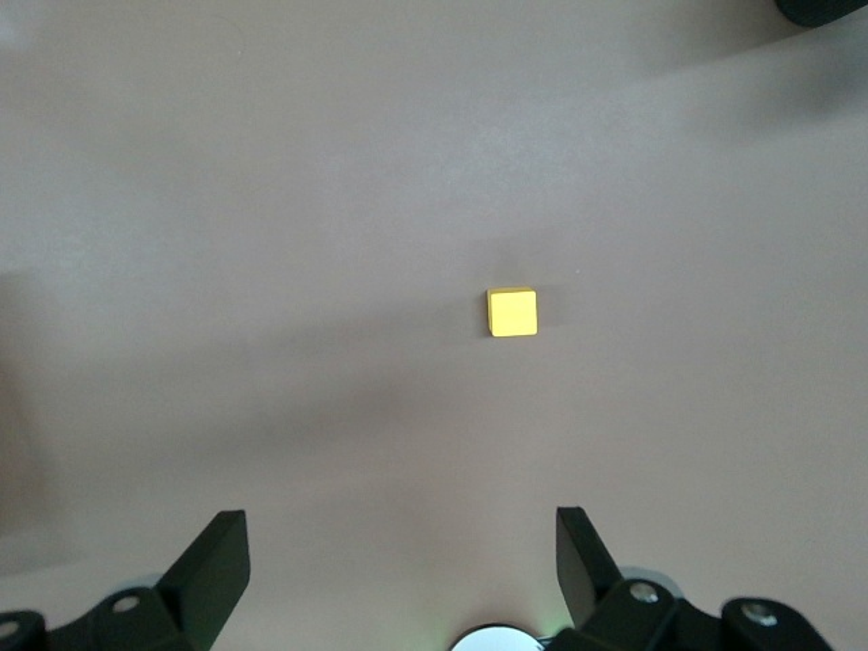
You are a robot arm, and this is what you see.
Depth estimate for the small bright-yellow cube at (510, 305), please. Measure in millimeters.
Roughly 586 millimeters from the viewpoint.
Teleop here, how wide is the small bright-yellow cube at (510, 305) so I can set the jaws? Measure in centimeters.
Around 5.4 centimeters across.
